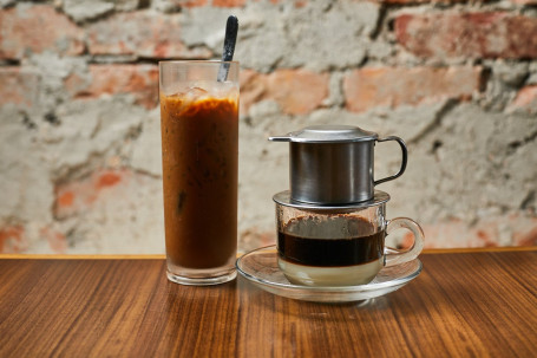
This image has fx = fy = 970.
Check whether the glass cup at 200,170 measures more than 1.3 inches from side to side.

Yes.

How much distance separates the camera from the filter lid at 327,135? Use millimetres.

757 millimetres.

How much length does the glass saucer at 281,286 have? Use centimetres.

14.7 centimetres.

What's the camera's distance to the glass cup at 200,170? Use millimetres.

808 millimetres.

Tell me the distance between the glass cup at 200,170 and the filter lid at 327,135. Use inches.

4.6 inches.

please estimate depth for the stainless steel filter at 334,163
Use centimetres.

75.9 centimetres.

